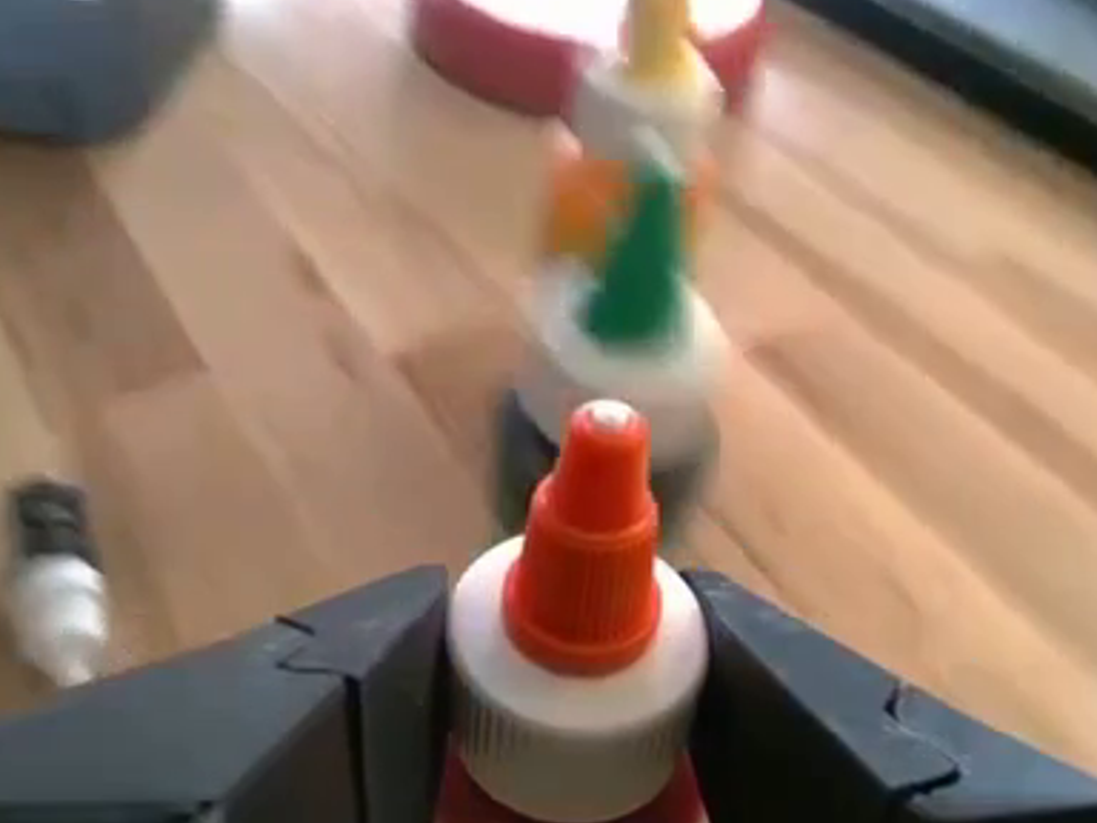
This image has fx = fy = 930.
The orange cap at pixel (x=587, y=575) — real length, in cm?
Best guess, 2.4 cm.

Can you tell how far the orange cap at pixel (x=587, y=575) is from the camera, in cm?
Around 8.2 cm.

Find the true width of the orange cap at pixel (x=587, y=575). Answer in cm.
Around 1.2 cm across.

